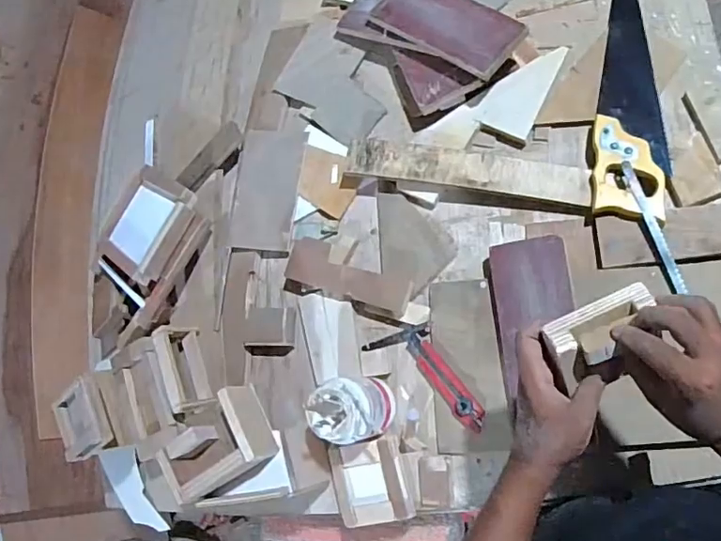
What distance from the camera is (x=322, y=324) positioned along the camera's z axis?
0.81m

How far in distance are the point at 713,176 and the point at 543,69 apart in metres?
0.28

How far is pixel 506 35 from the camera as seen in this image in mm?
706

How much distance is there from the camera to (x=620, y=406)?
0.63 metres

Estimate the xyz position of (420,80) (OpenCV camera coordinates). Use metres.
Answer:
(0.072, -0.269, 0.797)

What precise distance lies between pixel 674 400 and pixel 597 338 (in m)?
0.09

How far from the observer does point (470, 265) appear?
2.508ft

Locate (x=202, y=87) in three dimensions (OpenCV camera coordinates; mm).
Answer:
(-305, -320, 984)

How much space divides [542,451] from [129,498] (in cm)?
77.0

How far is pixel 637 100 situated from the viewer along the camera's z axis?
704 mm

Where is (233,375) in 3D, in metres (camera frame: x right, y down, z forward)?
(-0.196, 0.147, 0.845)

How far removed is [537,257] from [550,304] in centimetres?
6.1

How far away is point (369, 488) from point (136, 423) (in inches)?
14.85

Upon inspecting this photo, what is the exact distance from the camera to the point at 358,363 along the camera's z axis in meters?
0.79

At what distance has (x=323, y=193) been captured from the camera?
86.2 centimetres

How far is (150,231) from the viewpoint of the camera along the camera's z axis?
822 millimetres

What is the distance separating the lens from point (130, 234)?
0.85m
